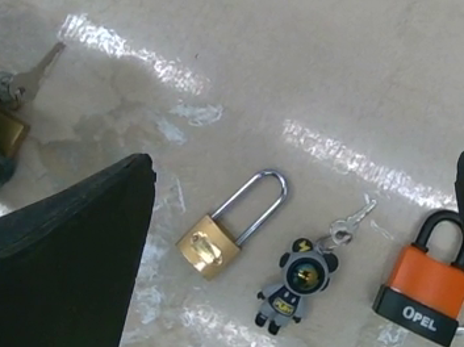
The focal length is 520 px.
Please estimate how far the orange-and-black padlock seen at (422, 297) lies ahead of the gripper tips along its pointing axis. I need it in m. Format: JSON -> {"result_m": 0.018}
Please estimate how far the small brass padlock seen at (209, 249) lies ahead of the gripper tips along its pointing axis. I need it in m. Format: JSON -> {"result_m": 0.045}
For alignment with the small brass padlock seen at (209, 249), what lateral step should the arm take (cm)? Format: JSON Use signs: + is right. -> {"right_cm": -5.6}
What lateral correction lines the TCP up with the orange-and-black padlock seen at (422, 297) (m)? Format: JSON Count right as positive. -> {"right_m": 0.065}
